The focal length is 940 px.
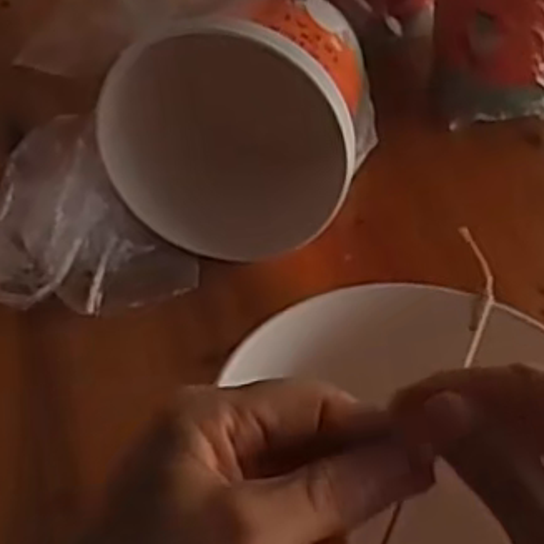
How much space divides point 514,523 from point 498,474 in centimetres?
1.3

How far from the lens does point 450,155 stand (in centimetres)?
73.9

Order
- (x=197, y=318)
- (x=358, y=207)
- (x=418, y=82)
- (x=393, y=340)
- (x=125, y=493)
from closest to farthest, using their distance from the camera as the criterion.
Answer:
1. (x=125, y=493)
2. (x=393, y=340)
3. (x=197, y=318)
4. (x=358, y=207)
5. (x=418, y=82)

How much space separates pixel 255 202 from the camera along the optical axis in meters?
0.64

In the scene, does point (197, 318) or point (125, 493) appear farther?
point (197, 318)

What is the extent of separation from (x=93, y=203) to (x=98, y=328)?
86 mm

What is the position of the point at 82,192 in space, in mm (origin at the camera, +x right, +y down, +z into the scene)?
(-124, -52, 608)

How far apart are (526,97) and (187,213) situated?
1.016ft

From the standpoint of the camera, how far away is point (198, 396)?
28.2cm

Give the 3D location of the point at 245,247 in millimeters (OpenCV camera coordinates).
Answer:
(-18, -17, 641)

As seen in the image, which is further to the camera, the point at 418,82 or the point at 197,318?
the point at 418,82

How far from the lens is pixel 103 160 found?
2.014 feet

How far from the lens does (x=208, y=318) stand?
23.59 inches

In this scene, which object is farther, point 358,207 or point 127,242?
point 358,207

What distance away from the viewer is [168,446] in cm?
27.2

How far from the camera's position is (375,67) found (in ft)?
2.67

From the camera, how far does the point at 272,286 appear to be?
62.0cm

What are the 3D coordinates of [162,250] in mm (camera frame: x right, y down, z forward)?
(-74, -15, 632)

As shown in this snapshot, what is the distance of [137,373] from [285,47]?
0.705 feet

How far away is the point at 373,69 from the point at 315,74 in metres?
0.27

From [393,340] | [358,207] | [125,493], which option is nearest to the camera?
[125,493]

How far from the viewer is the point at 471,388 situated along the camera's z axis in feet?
0.92

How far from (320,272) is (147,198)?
12.6 cm
